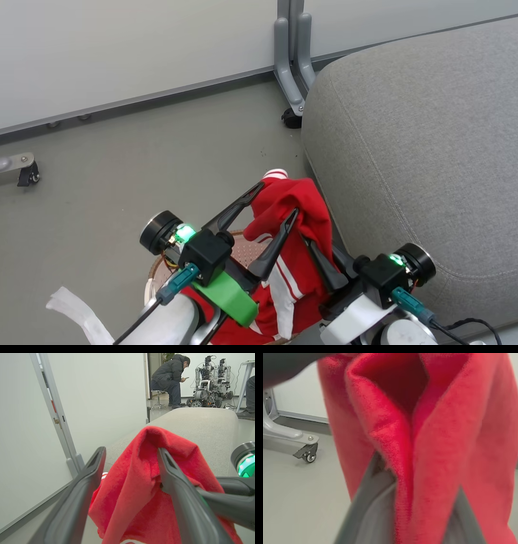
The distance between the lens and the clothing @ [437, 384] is 7.8 cm.
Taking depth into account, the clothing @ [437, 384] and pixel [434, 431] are 1.3 cm apart.
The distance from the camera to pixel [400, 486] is 7.6 cm.
